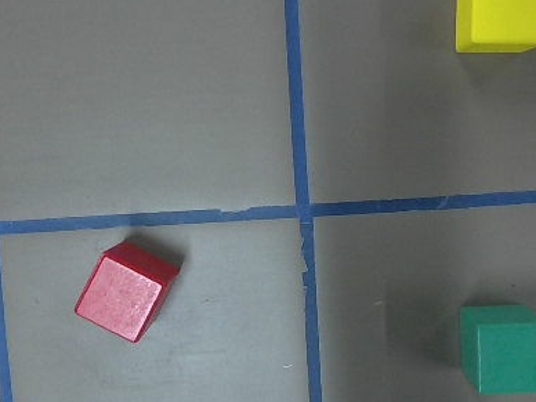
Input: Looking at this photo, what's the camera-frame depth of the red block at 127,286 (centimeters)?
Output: 43.8 cm
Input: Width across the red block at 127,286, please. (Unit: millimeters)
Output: 51 mm
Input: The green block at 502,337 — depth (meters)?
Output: 0.435 m
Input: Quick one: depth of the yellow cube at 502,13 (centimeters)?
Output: 41.7 cm
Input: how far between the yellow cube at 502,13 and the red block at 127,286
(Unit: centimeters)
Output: 30.8 cm
